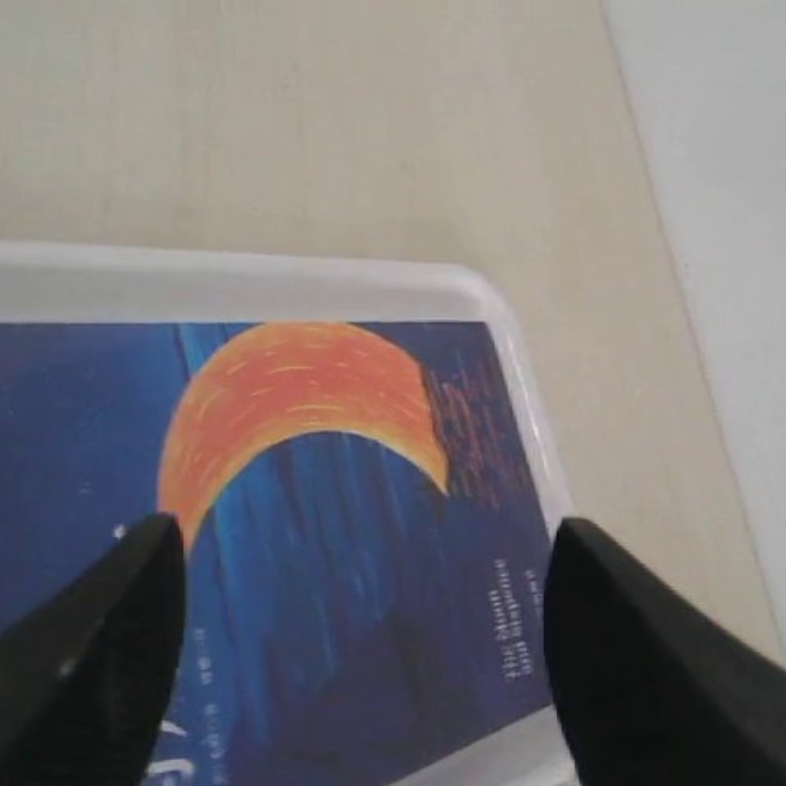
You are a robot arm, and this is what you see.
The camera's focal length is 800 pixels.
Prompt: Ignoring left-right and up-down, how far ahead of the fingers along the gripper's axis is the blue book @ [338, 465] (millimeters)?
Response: 132

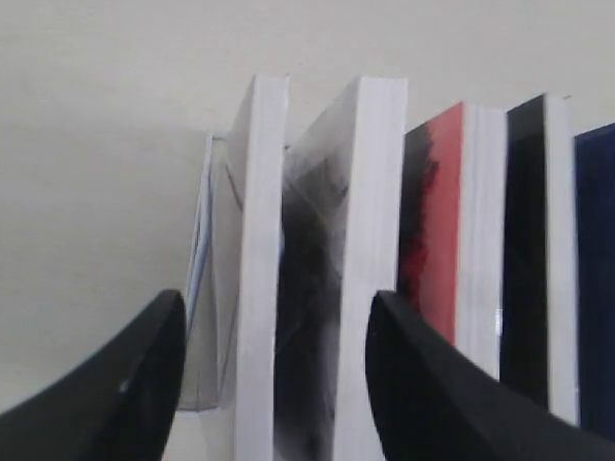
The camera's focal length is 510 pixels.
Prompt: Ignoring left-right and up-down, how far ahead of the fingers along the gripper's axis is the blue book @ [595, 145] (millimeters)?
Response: 90

